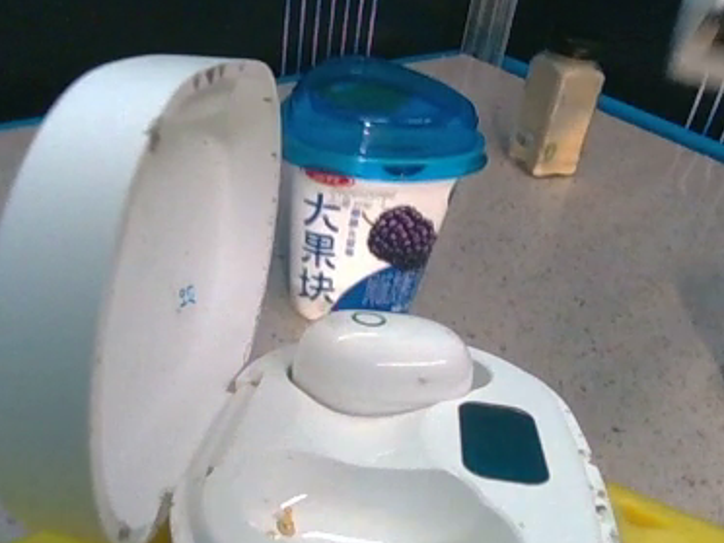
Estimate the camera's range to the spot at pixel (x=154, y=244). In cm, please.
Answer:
The camera is 7.3 centimetres from the spot at pixel (x=154, y=244).
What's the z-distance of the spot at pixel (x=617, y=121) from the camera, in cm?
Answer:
It's 70.4 centimetres away.
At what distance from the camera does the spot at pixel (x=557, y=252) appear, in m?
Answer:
That's 0.475 metres.
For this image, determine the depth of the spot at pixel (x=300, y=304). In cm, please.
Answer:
I'd say 37.5 centimetres.
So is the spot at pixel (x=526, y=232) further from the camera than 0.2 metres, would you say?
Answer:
Yes
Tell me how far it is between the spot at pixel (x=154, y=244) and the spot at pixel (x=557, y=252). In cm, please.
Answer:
42.7 centimetres
